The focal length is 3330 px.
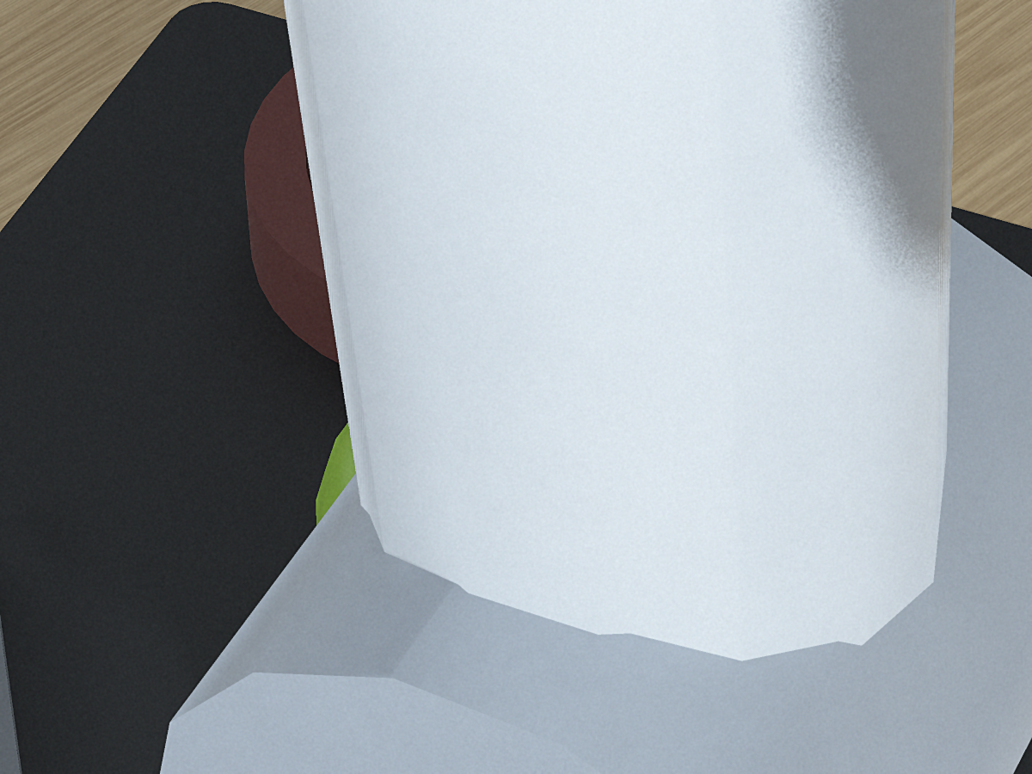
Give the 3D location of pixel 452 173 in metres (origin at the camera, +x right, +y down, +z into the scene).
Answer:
(-0.007, -0.024, 0.379)

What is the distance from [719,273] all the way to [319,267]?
335mm

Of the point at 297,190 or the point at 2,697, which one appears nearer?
the point at 2,697

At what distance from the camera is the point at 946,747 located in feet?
1.471

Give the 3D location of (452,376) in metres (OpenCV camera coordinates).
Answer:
(-0.008, -0.001, 0.403)

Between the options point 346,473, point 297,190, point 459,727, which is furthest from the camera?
point 297,190

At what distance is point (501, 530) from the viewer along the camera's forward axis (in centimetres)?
41.8

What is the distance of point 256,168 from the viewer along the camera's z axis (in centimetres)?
73.4

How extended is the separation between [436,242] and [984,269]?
4.74 inches

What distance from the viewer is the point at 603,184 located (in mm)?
373

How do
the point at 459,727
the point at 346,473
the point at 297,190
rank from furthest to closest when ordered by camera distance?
the point at 297,190 → the point at 346,473 → the point at 459,727

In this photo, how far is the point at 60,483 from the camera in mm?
700

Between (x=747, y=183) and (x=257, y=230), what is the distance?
0.362m

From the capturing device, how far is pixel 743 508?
0.411 metres

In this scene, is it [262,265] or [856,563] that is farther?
[262,265]

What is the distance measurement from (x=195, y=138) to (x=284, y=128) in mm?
41

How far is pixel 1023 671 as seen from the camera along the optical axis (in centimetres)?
47.0

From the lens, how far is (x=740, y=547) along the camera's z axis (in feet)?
1.361

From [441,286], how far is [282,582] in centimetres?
8.6

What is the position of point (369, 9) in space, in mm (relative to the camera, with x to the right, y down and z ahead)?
(-16, -42, 370)

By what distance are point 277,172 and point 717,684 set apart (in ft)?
1.076

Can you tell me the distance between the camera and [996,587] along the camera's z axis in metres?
0.462
